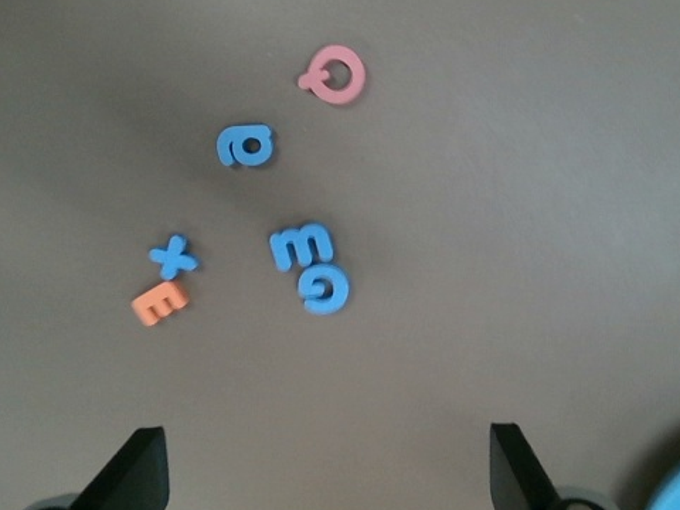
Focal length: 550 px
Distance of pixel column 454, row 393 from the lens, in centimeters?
approx. 36.5 centimeters
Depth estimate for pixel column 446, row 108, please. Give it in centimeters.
approx. 32.0 centimeters
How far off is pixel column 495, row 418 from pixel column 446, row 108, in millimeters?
approx. 206 millimeters
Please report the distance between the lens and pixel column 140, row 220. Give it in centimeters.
approx. 35.3 centimeters
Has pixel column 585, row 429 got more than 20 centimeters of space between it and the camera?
yes
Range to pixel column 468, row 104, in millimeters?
approx. 318 millimeters
